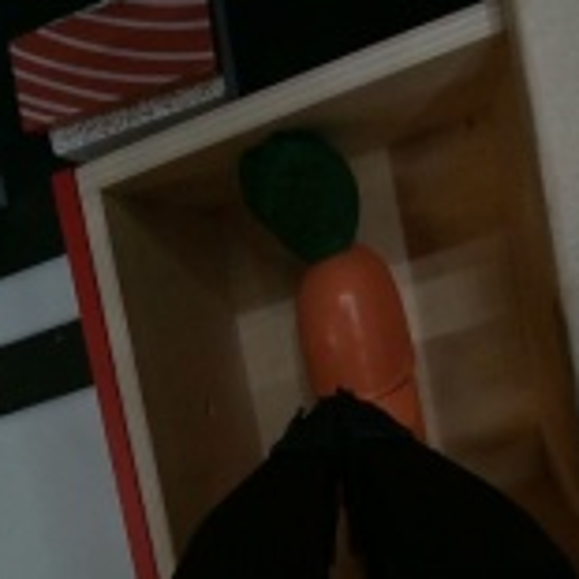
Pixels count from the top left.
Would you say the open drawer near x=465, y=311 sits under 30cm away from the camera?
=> Yes
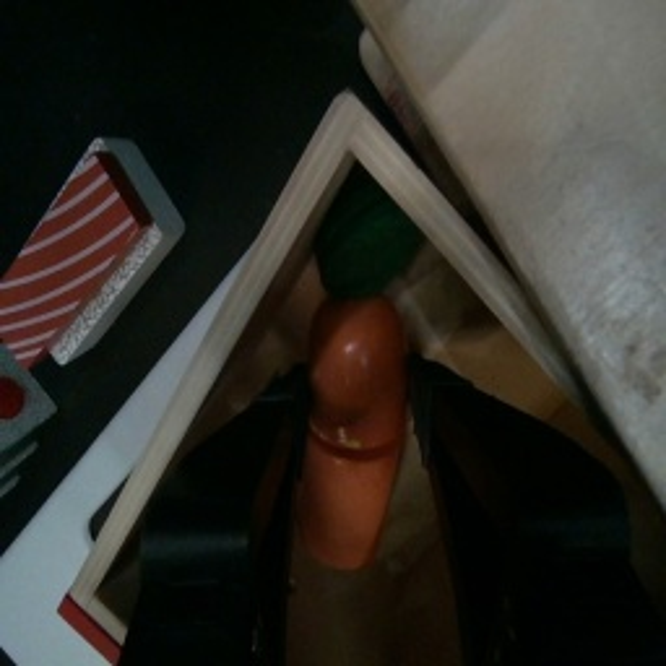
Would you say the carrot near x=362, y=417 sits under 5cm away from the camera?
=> No
